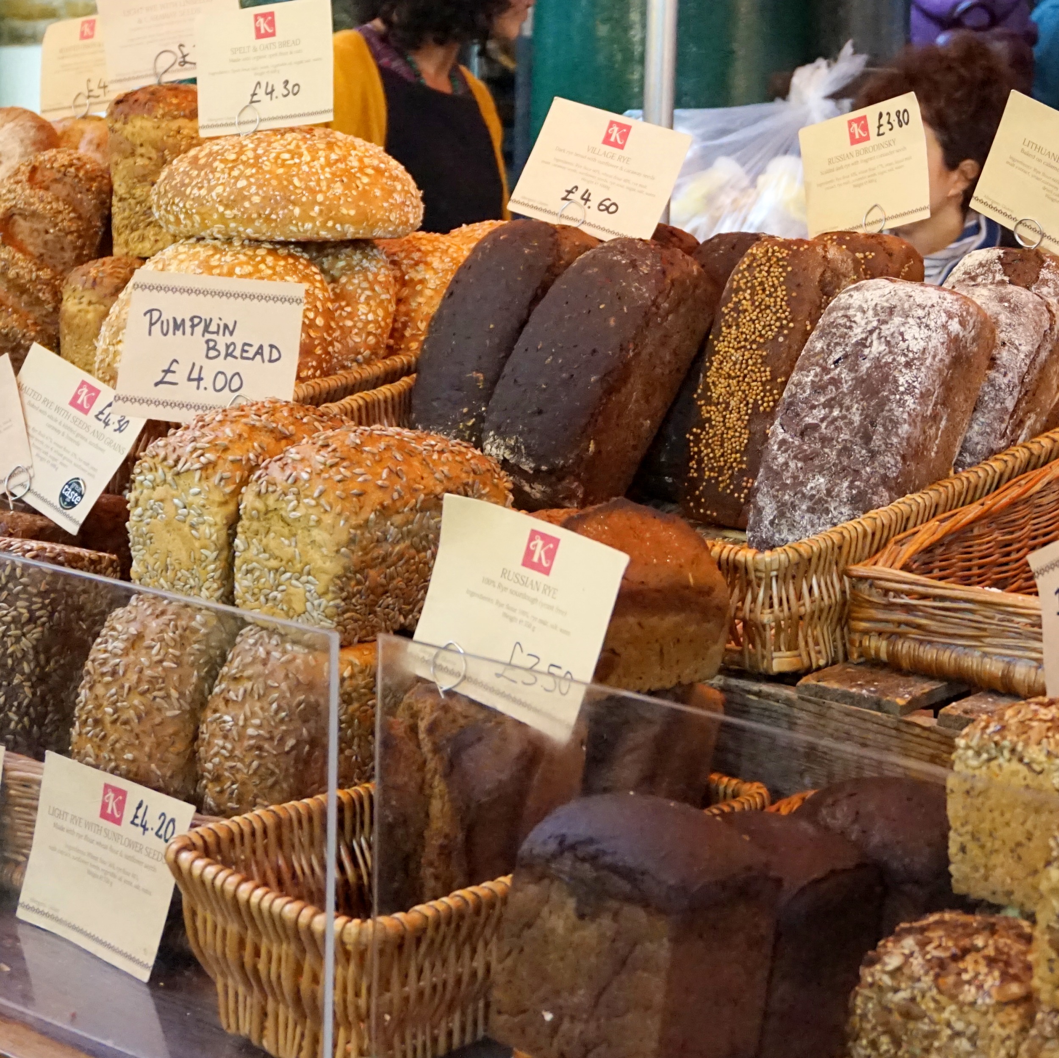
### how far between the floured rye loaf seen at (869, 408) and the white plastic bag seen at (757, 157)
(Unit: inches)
approximately 35.4 in

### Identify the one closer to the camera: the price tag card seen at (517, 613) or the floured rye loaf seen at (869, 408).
the price tag card

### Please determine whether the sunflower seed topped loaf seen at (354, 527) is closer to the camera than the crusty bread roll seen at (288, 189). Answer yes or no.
yes

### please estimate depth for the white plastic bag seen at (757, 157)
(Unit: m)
approximately 2.148 m

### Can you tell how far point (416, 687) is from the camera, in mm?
approximately 1024 mm

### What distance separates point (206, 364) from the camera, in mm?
approximately 1387 mm

